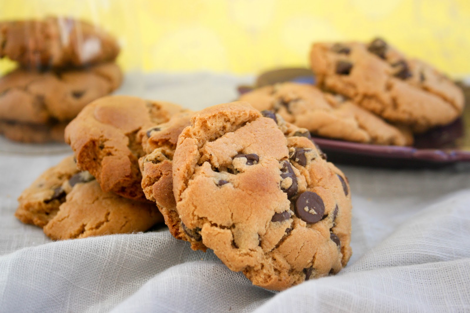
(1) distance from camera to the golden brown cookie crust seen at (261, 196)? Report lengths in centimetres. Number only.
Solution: 22.3
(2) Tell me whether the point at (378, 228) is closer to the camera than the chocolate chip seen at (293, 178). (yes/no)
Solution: No.
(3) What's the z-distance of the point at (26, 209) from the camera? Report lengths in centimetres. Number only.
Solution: 27.1
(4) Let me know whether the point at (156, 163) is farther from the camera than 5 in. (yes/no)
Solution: Yes.
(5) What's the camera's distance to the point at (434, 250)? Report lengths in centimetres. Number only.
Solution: 25.3
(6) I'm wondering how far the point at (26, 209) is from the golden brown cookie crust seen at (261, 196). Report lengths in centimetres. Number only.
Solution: 11.1
